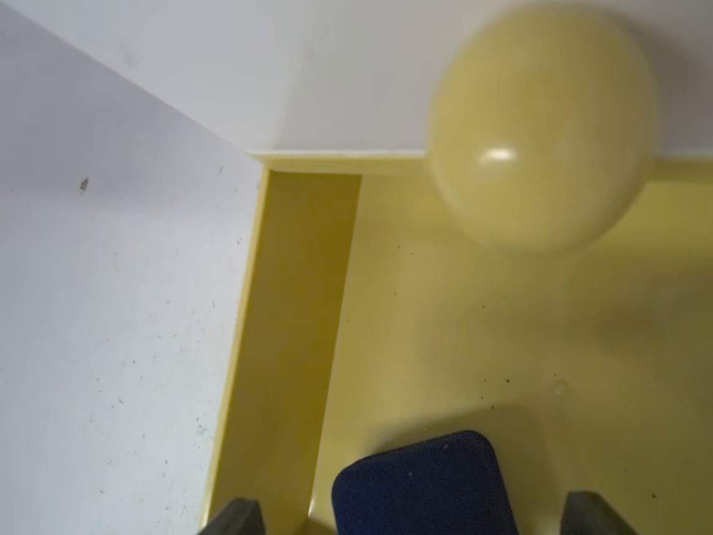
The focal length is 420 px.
How far are the spot at pixel <402, 323> and the spot at pixel <291, 102> from each other, in centimeters? Digits only.

10.3

Depth of the spot at pixel <402, 323> from the viewer, in centimeters? Digits only.

16.7

From the viewpoint of this shot, is the spot at pixel <351, 96> under 3.7 cm away? (Y/N)

N

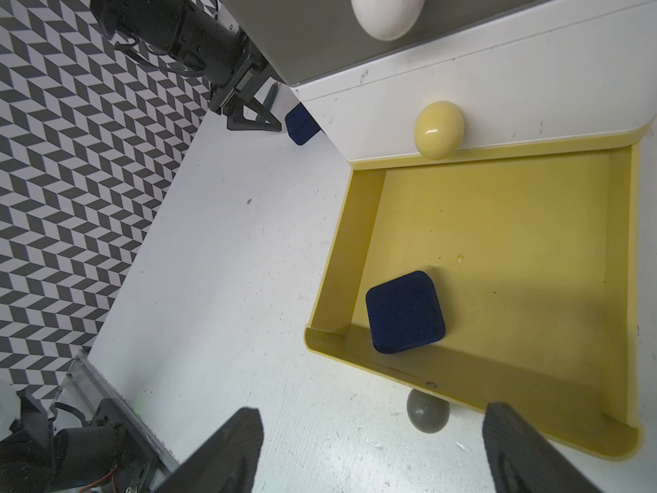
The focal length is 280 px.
How far are the spot at pixel <473, 291> and the spot at pixel <329, 169> from each other, in centimeters? Digits only.

23.0

Depth of the spot at pixel <622, 351> from the viewer, in centimeters? Digits only.

12.2

From the viewpoint of this shot, is the spot at pixel <201, 316> under 20 cm away? (Y/N)

N

